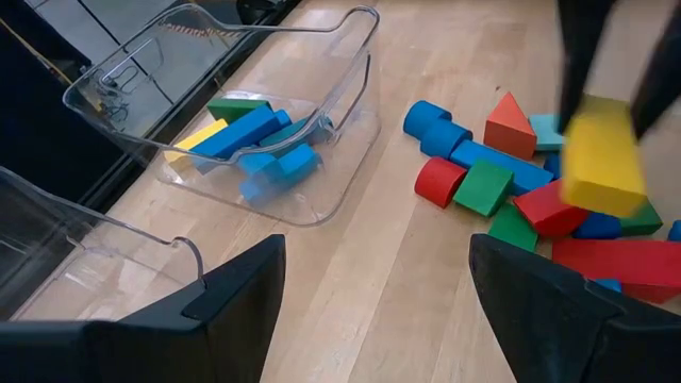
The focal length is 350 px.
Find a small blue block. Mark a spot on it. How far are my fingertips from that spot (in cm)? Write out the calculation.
Where the fingertips would meet: pixel (375, 255), depth ≈ 11.0 cm
Small blue block: pixel (424, 112), depth ≈ 31.1 cm
Ahead = object depth - fingertip depth = 31.1 - 11.0 = 20.1 cm
Right of the fingertips ≈ 6.3 cm
Down from the fingertips ≈ -9.4 cm
Distance = √(ahead² + right² + down²) = √(20.1² + 6.3² + (-9.4)²) = 23.1 cm
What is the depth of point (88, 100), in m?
0.318
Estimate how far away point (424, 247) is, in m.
0.254
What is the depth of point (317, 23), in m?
0.501
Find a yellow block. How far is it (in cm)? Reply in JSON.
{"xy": [603, 184], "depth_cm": 13.2}
